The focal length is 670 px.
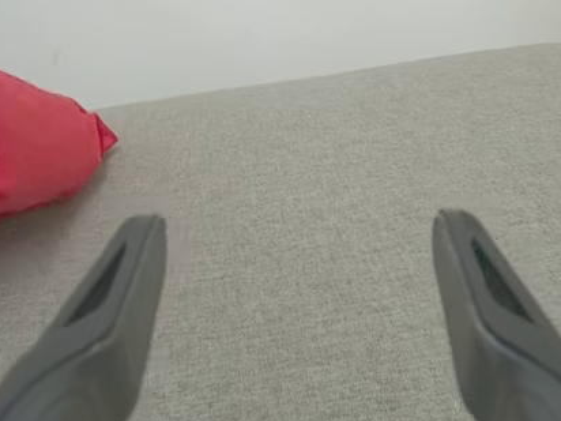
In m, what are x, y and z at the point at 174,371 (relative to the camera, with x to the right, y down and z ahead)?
(-0.038, 0.059, 0.247)

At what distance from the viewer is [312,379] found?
23.8 centimetres

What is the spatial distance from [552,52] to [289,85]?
0.671ft

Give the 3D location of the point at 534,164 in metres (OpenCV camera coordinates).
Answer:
(0.132, -0.024, 0.338)

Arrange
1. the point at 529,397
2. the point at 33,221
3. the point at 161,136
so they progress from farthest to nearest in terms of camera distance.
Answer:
1. the point at 161,136
2. the point at 33,221
3. the point at 529,397

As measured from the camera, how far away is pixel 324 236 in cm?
30.3

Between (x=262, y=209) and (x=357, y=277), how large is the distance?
0.070m

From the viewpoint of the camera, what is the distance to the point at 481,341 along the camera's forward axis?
8.4 centimetres

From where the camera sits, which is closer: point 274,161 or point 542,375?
point 542,375

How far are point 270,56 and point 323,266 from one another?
15.99 inches

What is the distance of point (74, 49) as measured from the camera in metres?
0.633

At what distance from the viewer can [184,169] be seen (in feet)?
1.212

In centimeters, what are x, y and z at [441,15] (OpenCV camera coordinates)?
(15.7, -19.0, 64.4)

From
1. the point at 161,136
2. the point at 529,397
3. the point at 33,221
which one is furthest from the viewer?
the point at 161,136

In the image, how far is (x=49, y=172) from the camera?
1.001 ft

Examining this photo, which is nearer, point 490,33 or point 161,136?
point 161,136

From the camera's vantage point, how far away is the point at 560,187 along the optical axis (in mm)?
319

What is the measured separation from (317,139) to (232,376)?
181 mm

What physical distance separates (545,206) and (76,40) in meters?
0.475

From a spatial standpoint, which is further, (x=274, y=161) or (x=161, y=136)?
(x=161, y=136)

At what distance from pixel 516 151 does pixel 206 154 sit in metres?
0.172

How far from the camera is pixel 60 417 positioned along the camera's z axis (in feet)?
0.249

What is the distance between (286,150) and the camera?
14.85 inches
